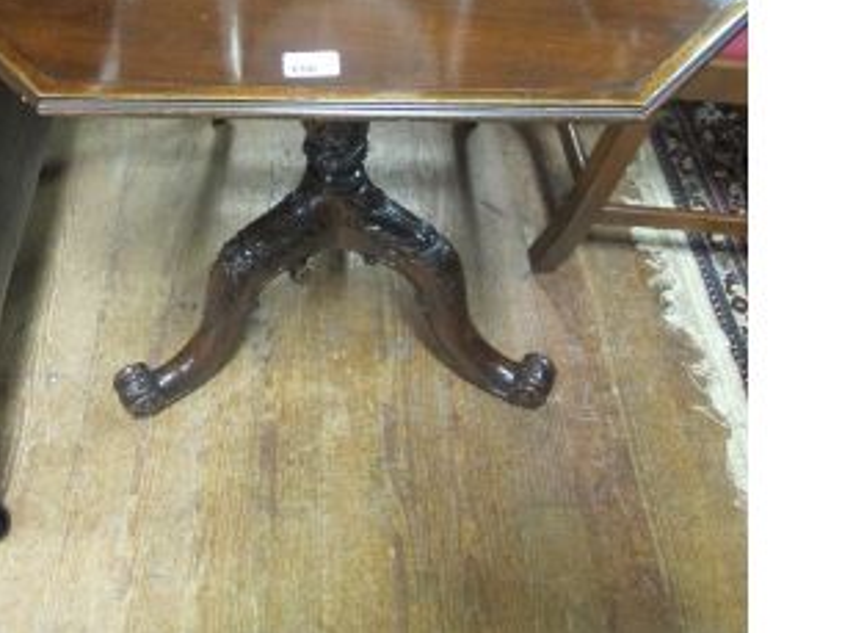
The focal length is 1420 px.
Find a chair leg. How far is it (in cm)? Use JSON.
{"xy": [586, 194], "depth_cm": 178.5}
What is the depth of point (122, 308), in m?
1.79
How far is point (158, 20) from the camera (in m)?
1.21
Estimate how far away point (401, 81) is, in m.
1.17
